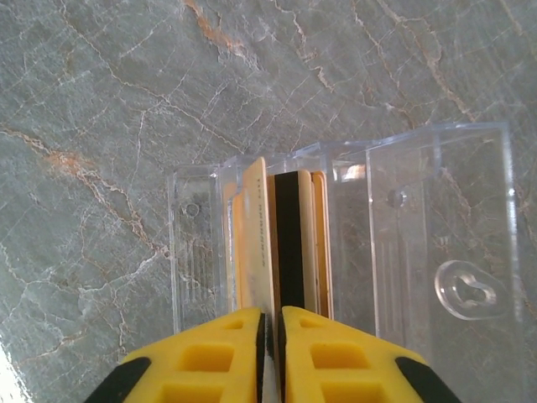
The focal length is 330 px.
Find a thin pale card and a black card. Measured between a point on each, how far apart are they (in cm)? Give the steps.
Thin pale card: at (260, 235), depth ~ 9.4 cm
Black card: at (289, 243), depth ~ 10.8 cm
Offset across the image ~ 1.0 cm
Depth offset = 10.8 - 9.4 = 1.4 cm
Straight-line distance = sqrt(offset across the image**2 + depth offset**2) = sqrt(1.0**2 + 1.4**2) = 1.7 cm
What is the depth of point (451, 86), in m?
0.202
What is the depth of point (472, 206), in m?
0.202
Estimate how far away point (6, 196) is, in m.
0.152
